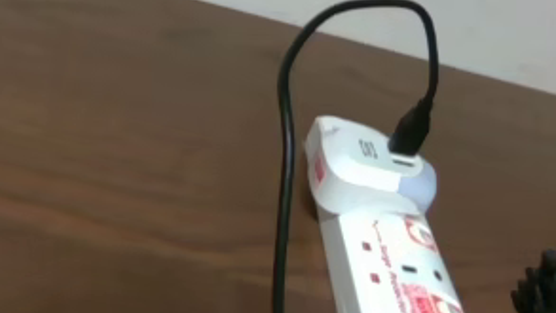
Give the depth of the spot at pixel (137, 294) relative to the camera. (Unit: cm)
30.3 cm.
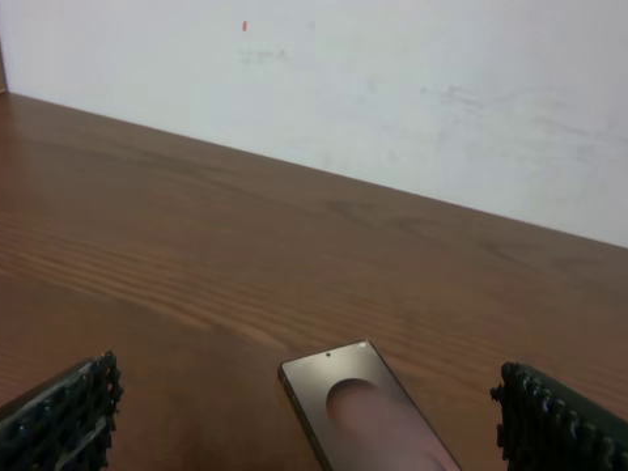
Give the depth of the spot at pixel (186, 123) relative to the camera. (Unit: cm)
61.4 cm.
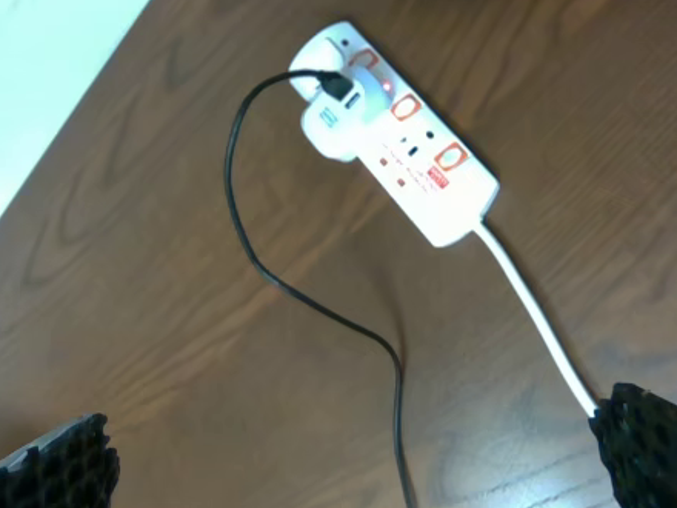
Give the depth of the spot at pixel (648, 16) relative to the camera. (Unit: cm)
33.3 cm.
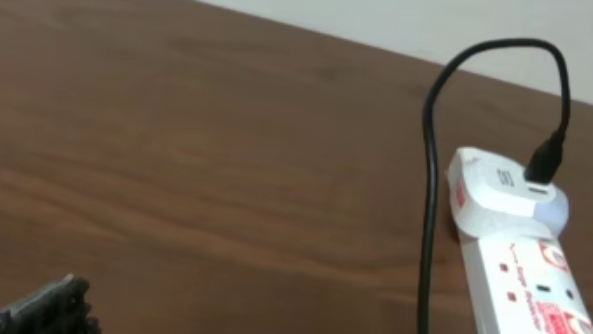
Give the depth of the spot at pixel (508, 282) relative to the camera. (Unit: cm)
31.8 cm.
